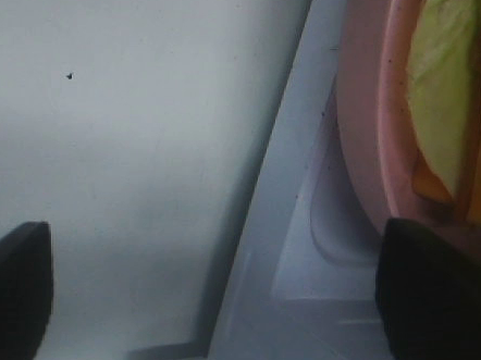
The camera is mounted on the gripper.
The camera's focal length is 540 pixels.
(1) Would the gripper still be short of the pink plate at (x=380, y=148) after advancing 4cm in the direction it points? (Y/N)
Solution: Y
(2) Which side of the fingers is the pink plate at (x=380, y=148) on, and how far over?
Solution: Right 0.060m
